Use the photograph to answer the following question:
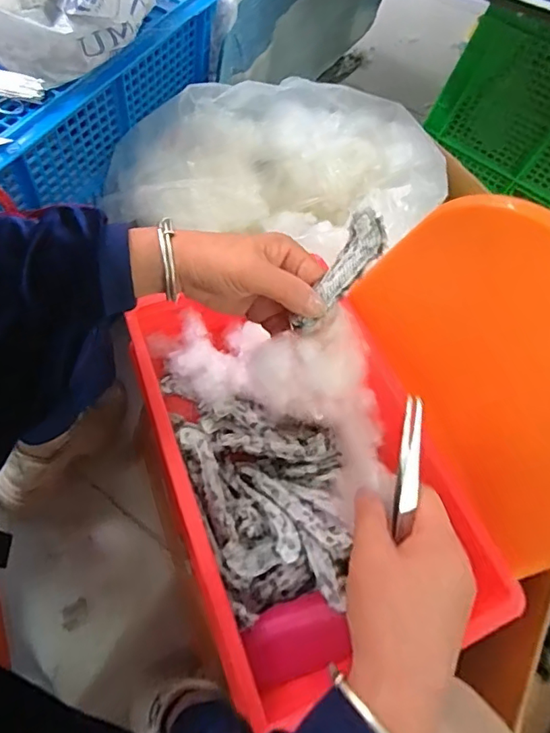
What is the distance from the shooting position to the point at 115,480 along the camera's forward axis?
88.4 centimetres

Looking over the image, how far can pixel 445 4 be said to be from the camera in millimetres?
1360

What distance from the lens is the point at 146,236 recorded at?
0.370m

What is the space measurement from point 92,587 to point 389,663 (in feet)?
2.078

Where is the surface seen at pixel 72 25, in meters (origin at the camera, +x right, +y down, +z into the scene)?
(-0.223, -0.375, 0.452)

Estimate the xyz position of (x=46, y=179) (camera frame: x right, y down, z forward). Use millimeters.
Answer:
(-281, -228, 543)

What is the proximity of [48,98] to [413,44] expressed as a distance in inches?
54.35

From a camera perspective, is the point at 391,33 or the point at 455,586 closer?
the point at 455,586

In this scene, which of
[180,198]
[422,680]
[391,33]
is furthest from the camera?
[391,33]

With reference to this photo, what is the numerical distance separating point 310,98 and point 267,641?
0.641m

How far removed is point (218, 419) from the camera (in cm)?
56.8

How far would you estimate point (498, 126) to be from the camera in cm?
109.6

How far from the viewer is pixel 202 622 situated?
81.6cm

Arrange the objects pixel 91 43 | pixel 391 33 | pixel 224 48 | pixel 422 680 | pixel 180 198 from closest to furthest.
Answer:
1. pixel 422 680
2. pixel 91 43
3. pixel 180 198
4. pixel 224 48
5. pixel 391 33

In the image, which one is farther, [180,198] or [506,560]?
[180,198]

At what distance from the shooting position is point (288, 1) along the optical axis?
2.592 feet

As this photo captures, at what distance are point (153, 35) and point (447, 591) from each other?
0.642 metres

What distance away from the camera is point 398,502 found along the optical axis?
15.88 inches

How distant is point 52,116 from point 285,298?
366 mm

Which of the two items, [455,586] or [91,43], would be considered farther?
[91,43]

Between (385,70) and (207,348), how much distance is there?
1.229 metres

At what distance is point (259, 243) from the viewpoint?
365 millimetres

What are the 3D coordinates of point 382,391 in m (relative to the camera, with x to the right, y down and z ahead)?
(0.107, 0.014, 0.599)
